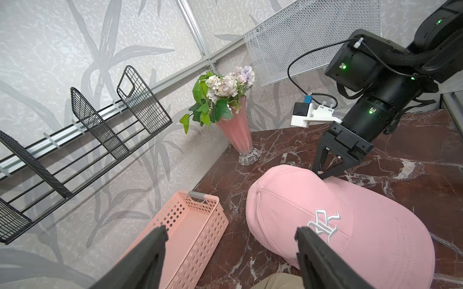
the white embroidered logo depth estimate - 212mm
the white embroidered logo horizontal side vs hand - right
